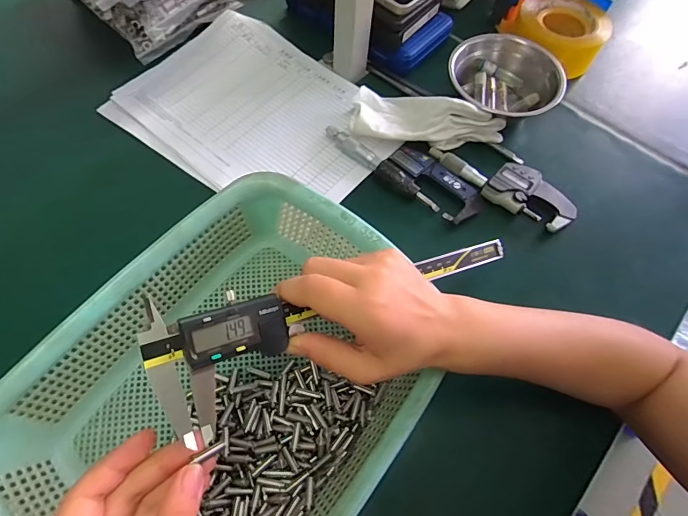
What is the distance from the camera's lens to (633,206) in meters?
0.45

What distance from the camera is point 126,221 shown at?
1.647 ft

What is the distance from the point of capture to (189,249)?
0.33 meters

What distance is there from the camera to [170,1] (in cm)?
49.1

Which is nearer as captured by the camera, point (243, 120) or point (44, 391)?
point (44, 391)

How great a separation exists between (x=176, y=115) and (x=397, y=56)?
10.64 inches

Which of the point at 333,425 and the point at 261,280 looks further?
the point at 261,280

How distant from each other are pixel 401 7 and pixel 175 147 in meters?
0.29

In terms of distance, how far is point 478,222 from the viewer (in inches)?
17.21

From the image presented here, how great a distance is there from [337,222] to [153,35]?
0.35 m

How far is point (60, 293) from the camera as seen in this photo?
45.9cm

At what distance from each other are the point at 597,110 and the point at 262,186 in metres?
0.43

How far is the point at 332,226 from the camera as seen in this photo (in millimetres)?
337

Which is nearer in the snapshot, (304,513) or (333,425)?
(304,513)

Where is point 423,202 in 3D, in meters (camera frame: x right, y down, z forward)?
(0.083, -0.058, 0.433)

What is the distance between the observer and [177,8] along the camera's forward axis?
1.631 feet

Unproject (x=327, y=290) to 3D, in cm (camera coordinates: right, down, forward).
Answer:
(-1.0, 1.9, 24.1)

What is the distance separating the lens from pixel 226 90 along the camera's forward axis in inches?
19.82

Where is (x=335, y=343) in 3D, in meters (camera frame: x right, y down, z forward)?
(-0.005, 0.053, 0.257)

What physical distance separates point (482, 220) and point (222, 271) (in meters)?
0.27

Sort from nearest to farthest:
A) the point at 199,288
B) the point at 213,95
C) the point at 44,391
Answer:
the point at 44,391 < the point at 199,288 < the point at 213,95

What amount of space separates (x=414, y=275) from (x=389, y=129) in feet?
0.75

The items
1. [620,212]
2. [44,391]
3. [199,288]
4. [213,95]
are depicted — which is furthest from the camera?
[213,95]
